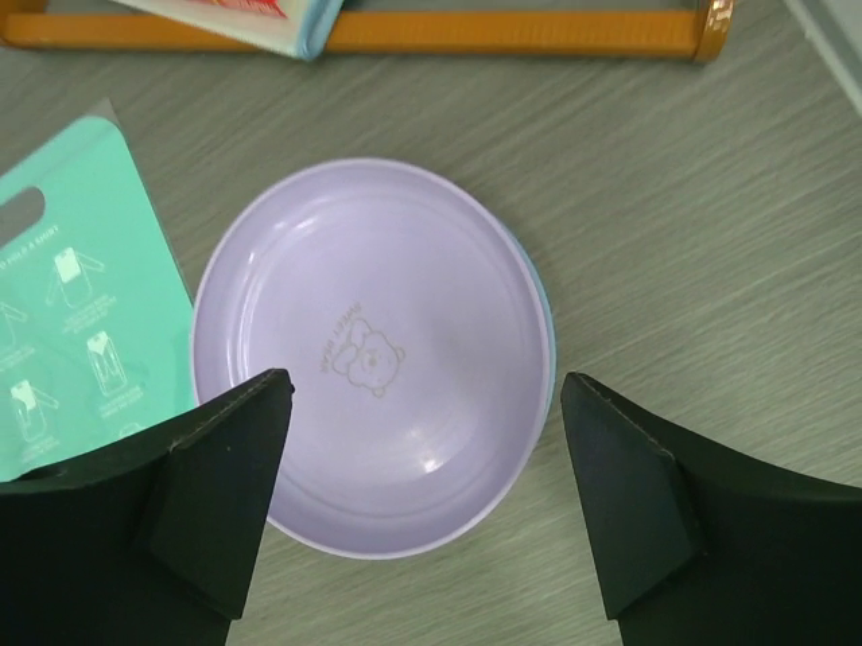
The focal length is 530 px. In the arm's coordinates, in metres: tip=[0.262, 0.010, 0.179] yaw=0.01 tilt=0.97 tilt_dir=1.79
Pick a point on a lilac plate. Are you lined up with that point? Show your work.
Lilac plate: at (367, 279)
Where the gripper would land if lowered straight down: (499, 374)
Error right in the image ≈ -0.071 m
Error up in the image ≈ 0.051 m
Image right, in the arm's axes = (cos(yaw), sin(yaw)) = (cos(0.01), sin(0.01)) = (1.000, 0.010)
Image up, in the arm's axes = (-sin(yaw), cos(yaw)) = (-0.010, 1.000)
Move = error right × image right + error up × image up = -0.071 × (1.000, 0.010) + 0.051 × (-0.010, 1.000) = (-0.072, 0.050) m
Target = tip + move = (0.262, 0.010) + (-0.072, 0.050) = (0.190, 0.060) m
Distance to move = √((-0.072)² + 0.050²) = 0.088 m
Lined up (within 0.02 m)? 0.088 ≥ 0.02, so no
